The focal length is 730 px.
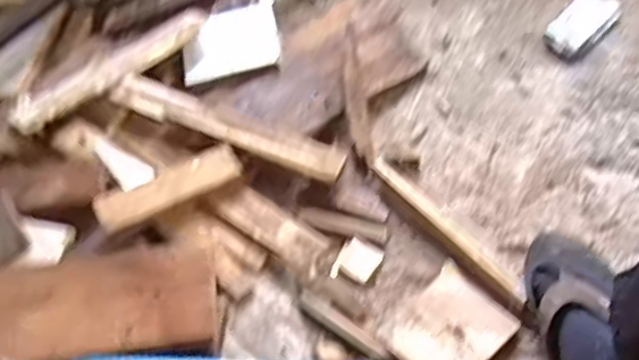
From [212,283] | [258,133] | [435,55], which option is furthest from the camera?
[435,55]

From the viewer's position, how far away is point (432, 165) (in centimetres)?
100.4

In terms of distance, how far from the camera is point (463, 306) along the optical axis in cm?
86.6

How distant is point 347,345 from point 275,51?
17.44 inches

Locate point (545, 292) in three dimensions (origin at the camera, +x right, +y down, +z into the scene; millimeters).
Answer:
(256, 127, 797)

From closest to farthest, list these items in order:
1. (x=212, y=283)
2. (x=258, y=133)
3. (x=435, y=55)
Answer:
(x=212, y=283), (x=258, y=133), (x=435, y=55)

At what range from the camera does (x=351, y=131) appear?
3.377 ft

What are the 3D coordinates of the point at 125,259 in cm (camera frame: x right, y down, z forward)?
(-21.8, 9.3, 88.4)

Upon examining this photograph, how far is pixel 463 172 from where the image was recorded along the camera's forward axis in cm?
98.7

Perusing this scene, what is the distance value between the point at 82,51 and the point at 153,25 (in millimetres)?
107

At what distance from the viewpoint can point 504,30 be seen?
1127 mm

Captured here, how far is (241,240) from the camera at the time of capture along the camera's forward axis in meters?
0.932

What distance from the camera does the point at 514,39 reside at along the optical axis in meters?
1.101

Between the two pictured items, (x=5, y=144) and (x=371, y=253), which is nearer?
(x=371, y=253)

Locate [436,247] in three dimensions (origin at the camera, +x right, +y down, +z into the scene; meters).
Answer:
(0.148, 0.084, 0.906)

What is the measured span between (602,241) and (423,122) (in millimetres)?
302

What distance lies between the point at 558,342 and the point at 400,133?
0.387m

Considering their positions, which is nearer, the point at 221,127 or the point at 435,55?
the point at 221,127

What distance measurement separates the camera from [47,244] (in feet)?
2.978

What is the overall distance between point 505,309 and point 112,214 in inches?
19.17

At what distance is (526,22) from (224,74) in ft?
1.513

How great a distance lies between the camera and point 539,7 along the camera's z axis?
46.30 inches

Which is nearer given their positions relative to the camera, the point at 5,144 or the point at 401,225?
the point at 401,225
